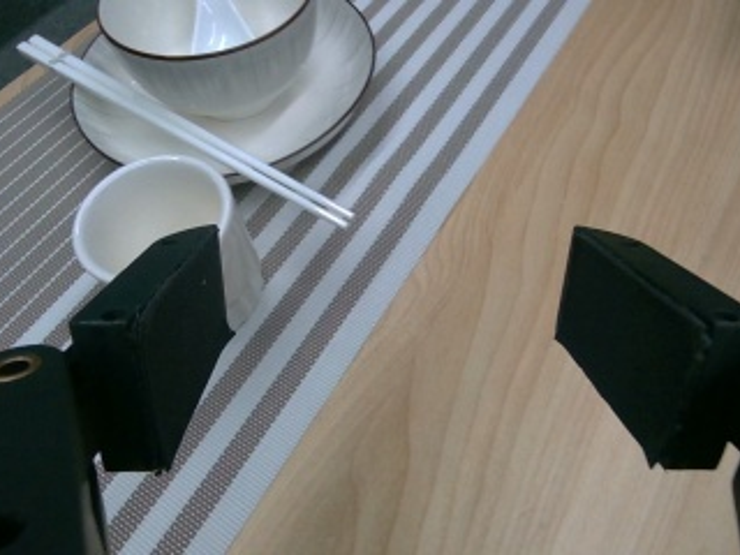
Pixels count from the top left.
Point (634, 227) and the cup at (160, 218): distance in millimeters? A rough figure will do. 240 mm
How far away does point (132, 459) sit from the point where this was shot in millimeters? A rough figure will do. 79 mm
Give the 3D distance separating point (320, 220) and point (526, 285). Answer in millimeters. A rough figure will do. 114 mm
